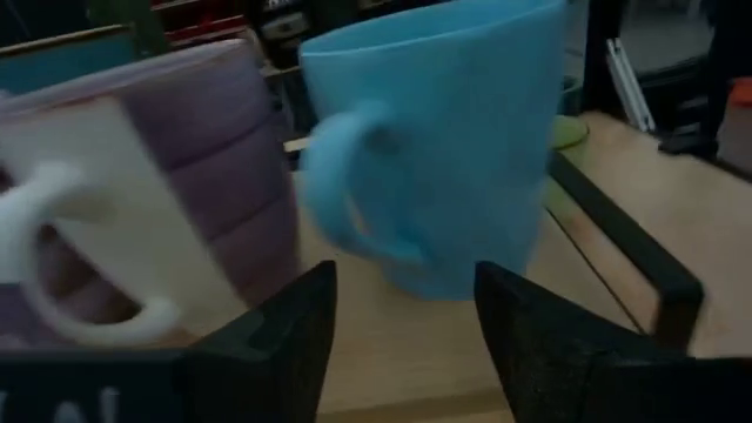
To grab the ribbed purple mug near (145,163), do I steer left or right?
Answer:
Left
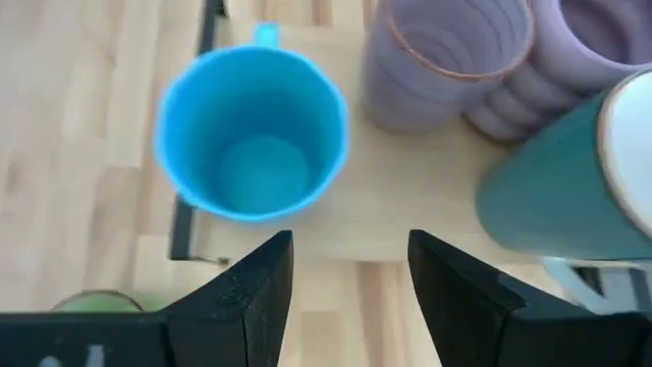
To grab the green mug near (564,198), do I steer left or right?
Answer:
Right
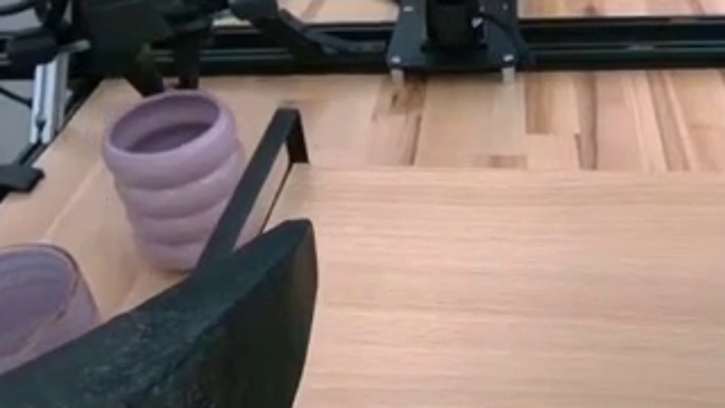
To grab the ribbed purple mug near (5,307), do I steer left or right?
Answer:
Left
